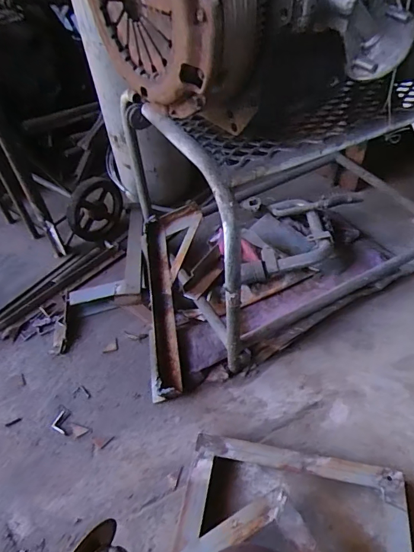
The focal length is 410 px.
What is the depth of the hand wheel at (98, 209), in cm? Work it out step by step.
Opposite edges: (94, 176), (94, 242)
Physical span ≈ 19.0 cm
Span in the image = 242 - 176 = 66 px
Depth = focal length * physical span / span in the image = 410 * 19.0 / 66 = 118.0 cm
